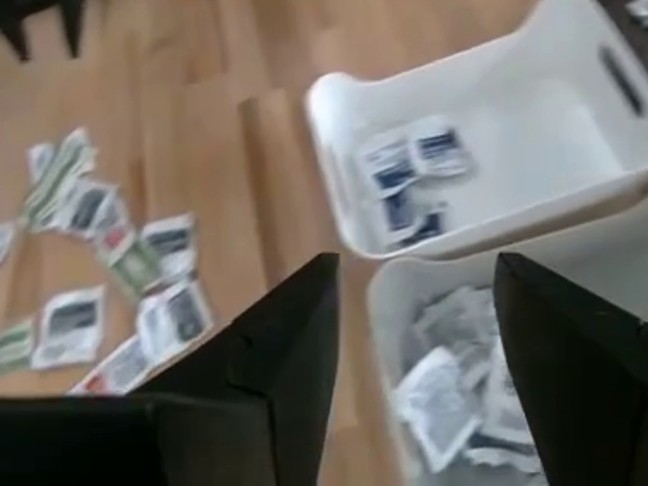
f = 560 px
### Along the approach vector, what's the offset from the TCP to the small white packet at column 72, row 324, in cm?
The approach depth from the fingertips to the small white packet at column 72, row 324 is about 24.9 cm.

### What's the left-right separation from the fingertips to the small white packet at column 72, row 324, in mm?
To line the gripper up with the small white packet at column 72, row 324, it needs to move 236 mm left.

